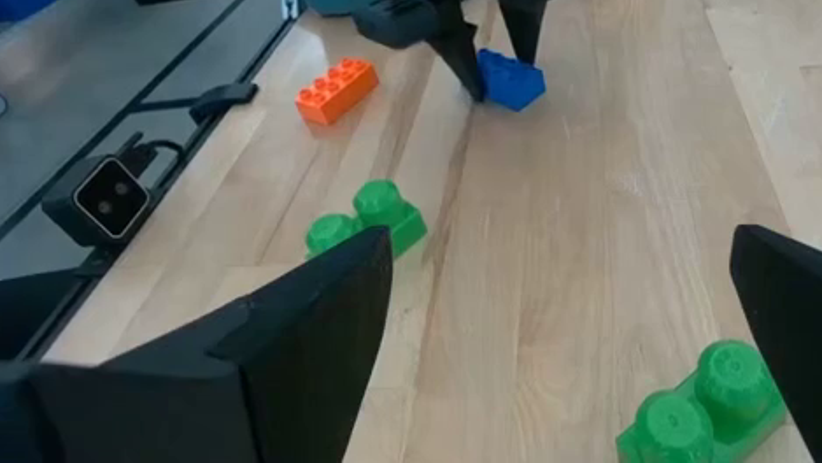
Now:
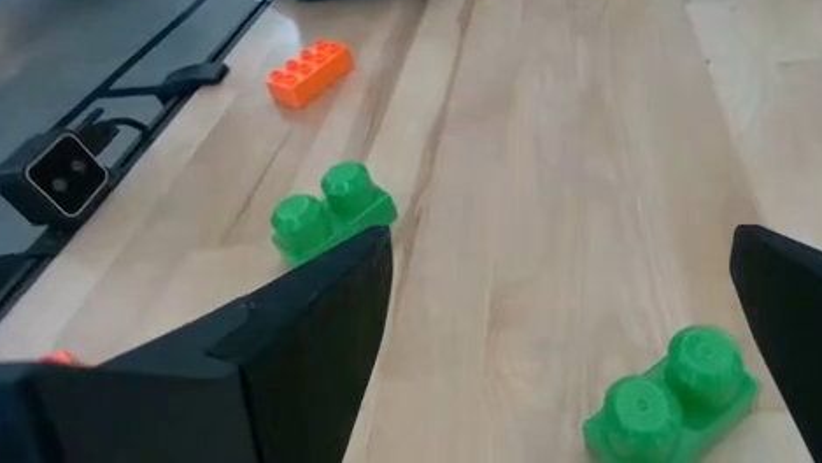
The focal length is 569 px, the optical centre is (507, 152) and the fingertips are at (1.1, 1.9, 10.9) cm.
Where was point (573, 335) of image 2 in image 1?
[604, 350]
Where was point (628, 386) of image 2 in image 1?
[659, 402]
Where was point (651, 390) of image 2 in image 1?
[681, 406]
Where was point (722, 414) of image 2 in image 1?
[752, 429]
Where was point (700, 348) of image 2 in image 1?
[728, 363]
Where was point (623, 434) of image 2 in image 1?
[655, 448]
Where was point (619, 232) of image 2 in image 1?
[646, 245]
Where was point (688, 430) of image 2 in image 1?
[719, 445]
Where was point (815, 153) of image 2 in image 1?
out of view
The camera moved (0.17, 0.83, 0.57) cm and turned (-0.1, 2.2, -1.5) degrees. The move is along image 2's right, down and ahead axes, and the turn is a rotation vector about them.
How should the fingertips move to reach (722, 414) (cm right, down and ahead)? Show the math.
Same point in image 1: (752, 429)
Lens distortion: small
Corrected for the turn = (752, 429) rotated by (0.1, -2.2, 1.5) degrees = (719, 429)
Shift in y = 429 − 414 = 15 px
Pixels from centre = 429 − 152 = 277 px
Depth = (focal length × move down − pixels from centre × move ahead) / shift = (569 × 0.83 − 277 × 0.57) / 15 = (472.27 − 157.89) / 15 = 314.38 / 15 = 21.0 cm
Right of the camera = (x − centre x) × depth / focal length = (722 − 507) × 21.0 / 569 = 7.9 cm
Down from the camera = (y − centre y) × depth / focal length = (414 − 152) × 21.0 / 569 = 9.7 cm
From the fingertips = (right, down, depth) − fingertips = (7.9, 9.7, 21.0) − (1.1, 1.9, 10.9) = (6.8, 7.8, 10.1) cm
Between the fingers? no
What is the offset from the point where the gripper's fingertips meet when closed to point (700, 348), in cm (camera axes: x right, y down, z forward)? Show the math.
Same point in image 1: (728, 363)
Lens distortion: small, but the parallax is too slight for a reliable depth
Estimated depth ≈ 20.2 cm
Right of the camera = (x − centre x) × depth / focal length = (700 − 507) × 20.2 / 569 = 6.9 cm
Down from the camera = (y − centre y) × depth / focal length = (348 − 152) × 20.2 / 569 = 7.0 cm
From the fingertips = (right, down, depth) − fingertips = (6.9, 7.0, 20.2) − (1.1, 1.9, 10.9) = (5.8, 5.1, 9.3) cm
Between the fingers? no
